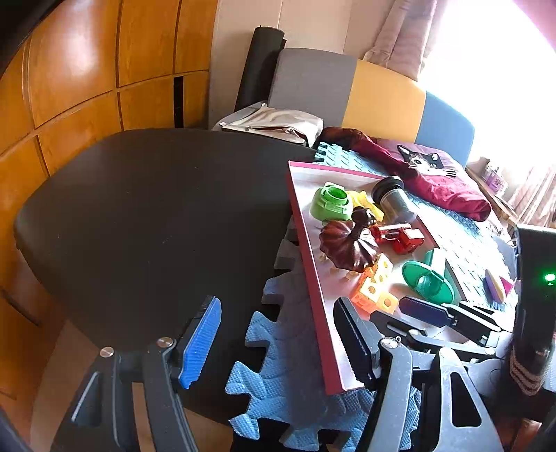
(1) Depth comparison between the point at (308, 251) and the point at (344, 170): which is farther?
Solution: point at (344, 170)
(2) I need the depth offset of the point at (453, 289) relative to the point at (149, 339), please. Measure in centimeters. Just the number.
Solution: 3.5
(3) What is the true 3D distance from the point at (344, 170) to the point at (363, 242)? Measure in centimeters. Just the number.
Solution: 17.1
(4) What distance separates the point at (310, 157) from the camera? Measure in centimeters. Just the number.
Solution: 44.1
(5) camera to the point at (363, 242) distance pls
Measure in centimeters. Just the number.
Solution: 19.4
